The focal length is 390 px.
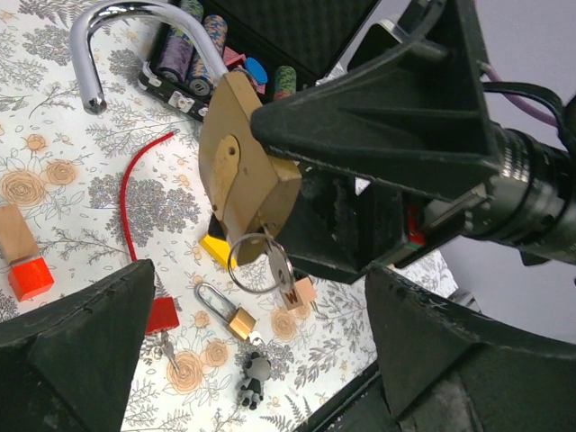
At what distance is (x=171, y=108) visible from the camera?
0.52m

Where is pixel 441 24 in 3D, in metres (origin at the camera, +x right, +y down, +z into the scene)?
(0.065, -0.082, 0.170)

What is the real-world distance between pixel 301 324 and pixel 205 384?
0.521 feet

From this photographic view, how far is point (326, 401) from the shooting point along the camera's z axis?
0.48 m

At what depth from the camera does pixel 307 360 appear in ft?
1.60

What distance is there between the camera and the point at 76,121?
0.42 metres

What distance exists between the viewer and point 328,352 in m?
0.52

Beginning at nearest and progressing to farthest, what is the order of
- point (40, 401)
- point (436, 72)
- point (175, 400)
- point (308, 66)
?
1. point (40, 401)
2. point (436, 72)
3. point (175, 400)
4. point (308, 66)

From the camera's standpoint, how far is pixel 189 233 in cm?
45.3

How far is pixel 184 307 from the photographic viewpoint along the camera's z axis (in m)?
0.41

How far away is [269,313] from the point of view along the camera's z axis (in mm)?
481

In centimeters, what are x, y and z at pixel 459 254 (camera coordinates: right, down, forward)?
(36.8, 8.3, 85.8)

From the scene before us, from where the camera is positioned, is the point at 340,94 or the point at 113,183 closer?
the point at 340,94

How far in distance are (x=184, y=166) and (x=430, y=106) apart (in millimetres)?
387

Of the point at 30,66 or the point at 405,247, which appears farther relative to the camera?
the point at 30,66

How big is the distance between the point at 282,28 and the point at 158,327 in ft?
1.77

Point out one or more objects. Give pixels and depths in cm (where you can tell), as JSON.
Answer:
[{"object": "padlock", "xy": [243, 166], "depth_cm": 14.1}, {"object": "key", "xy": [280, 267]}]

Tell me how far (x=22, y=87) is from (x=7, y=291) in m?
0.22
